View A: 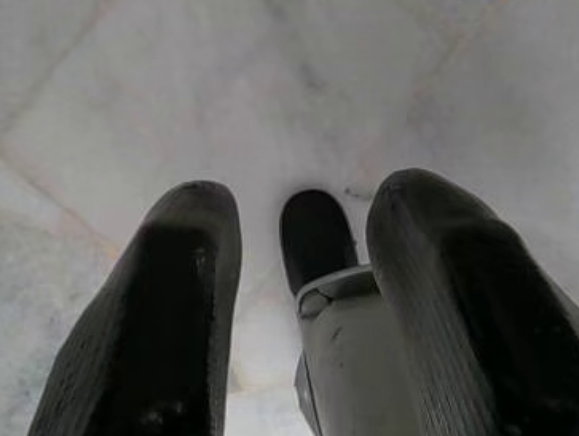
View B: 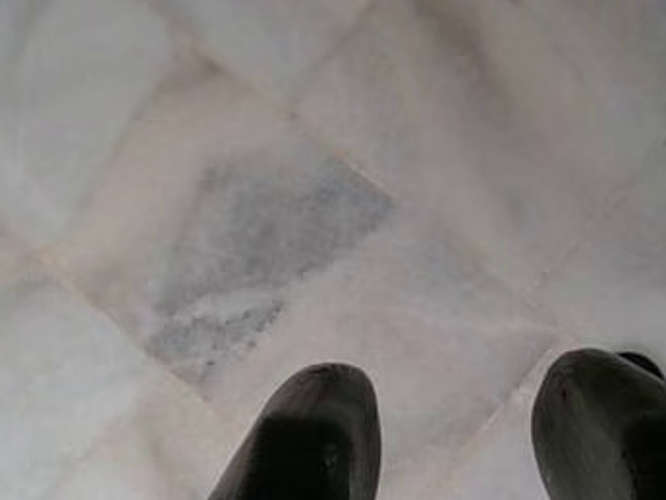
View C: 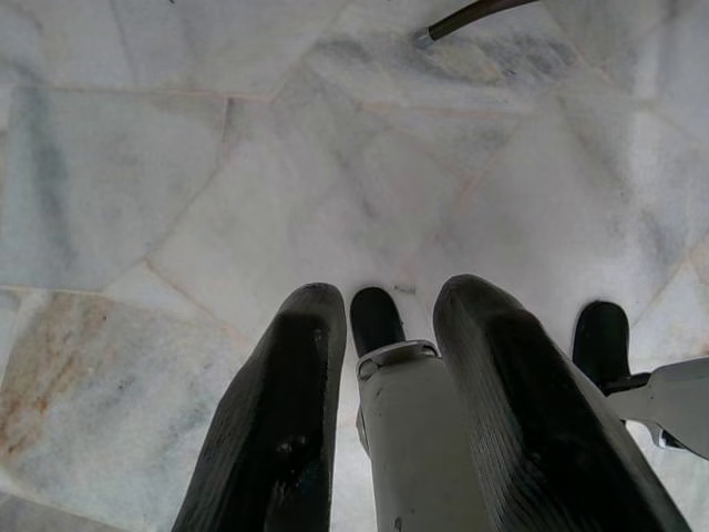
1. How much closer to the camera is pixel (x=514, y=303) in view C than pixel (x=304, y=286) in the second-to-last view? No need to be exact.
602 mm
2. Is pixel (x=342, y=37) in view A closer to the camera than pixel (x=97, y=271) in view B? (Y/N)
Y
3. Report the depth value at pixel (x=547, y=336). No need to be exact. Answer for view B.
625 mm
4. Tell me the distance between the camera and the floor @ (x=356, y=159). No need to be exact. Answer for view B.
690 mm
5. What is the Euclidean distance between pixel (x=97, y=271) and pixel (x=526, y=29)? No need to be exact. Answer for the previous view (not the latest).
436 mm
